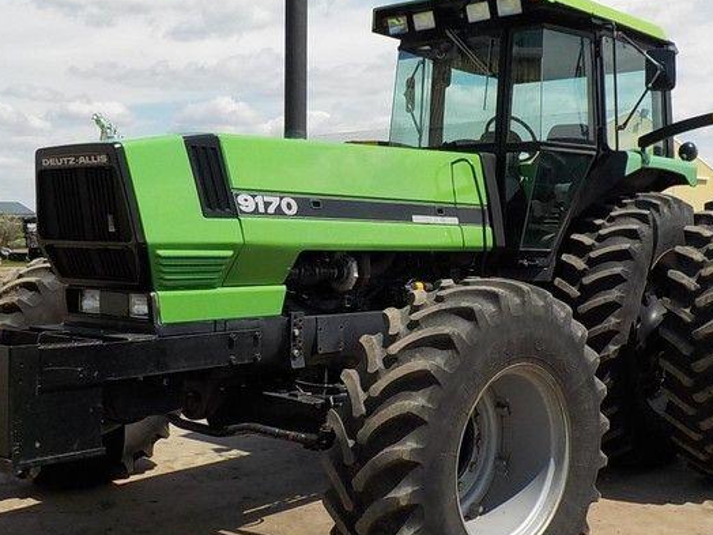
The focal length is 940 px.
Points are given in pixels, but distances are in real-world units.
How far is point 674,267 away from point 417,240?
179 cm

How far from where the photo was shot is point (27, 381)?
346 centimetres

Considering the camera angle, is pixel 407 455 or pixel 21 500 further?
pixel 21 500

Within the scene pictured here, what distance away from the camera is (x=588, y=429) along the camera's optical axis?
4.32 meters

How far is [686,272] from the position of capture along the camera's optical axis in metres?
5.55

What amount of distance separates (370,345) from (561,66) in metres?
2.65

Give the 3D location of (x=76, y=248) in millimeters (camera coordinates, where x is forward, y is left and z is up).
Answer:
(4215, 1242, 85)

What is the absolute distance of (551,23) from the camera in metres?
5.54

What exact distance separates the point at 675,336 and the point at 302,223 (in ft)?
7.93

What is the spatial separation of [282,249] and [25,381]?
130 cm

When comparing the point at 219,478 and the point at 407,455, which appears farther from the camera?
the point at 219,478

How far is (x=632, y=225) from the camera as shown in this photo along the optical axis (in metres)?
5.56

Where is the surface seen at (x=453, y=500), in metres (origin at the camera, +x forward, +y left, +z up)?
(3.70, -0.38, -0.92)

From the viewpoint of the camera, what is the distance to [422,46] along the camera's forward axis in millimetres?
6028

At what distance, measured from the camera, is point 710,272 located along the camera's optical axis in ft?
17.8

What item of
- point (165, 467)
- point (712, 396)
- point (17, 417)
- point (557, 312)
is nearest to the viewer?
point (17, 417)

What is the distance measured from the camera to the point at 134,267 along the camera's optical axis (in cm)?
395

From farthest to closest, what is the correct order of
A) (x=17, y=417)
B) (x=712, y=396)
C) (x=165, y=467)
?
1. (x=165, y=467)
2. (x=712, y=396)
3. (x=17, y=417)

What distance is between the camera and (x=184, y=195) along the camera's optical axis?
156 inches

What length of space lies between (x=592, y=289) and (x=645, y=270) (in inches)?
15.4

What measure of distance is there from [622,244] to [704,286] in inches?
21.3

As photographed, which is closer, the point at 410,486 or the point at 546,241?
the point at 410,486

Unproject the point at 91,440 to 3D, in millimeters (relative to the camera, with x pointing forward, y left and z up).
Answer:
(3657, 1018, -665)
